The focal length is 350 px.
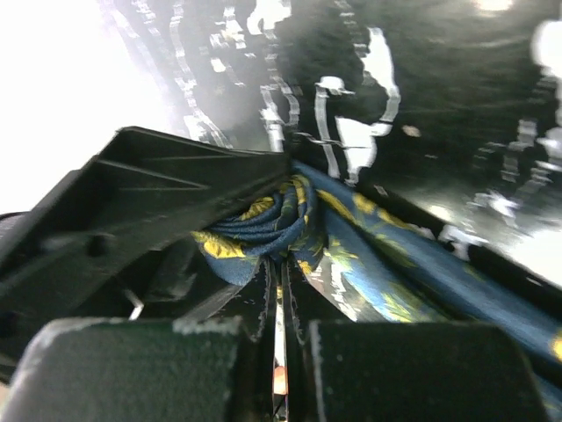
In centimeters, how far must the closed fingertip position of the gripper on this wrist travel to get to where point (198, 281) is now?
5.2

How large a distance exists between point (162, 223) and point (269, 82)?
66 millimetres

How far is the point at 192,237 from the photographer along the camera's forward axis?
0.194 metres

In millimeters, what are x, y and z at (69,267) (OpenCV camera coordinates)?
(-71, 17, 112)

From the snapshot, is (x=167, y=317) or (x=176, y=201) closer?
(x=176, y=201)

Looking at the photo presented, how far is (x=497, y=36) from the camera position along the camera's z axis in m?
0.060

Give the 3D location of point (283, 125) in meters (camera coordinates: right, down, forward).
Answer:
(-0.001, -0.036, 0.139)

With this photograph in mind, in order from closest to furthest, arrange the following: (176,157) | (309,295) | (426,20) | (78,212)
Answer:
(426,20) < (309,295) < (78,212) < (176,157)

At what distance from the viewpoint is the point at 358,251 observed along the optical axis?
5.11 inches

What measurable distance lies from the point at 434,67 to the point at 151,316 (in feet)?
0.529

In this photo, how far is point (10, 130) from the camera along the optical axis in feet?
2.132

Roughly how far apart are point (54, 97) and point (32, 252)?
2.307ft

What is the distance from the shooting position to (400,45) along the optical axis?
76mm

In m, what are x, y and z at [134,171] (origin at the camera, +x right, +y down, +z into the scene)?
(-0.061, -0.018, 0.140)

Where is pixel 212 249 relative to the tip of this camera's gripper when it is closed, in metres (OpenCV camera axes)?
(-0.030, -0.004, 0.002)

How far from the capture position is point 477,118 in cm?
7.3

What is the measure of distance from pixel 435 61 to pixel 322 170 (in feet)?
0.221

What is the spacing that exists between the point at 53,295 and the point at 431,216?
12.2cm

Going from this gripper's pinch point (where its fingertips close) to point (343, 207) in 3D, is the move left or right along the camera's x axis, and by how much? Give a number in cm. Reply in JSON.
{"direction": "right", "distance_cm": 2.4}

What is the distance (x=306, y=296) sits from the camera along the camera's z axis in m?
0.095

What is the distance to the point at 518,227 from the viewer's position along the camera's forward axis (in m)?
0.081

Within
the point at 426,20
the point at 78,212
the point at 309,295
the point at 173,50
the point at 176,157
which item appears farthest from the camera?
the point at 173,50

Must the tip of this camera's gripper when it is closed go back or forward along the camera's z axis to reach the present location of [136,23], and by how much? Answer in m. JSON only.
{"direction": "forward", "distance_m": 0.048}

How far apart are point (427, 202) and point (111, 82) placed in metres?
0.378

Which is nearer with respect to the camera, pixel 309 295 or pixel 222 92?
pixel 309 295

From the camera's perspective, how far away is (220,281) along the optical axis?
0.564ft

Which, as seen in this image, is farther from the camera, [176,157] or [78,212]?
[176,157]
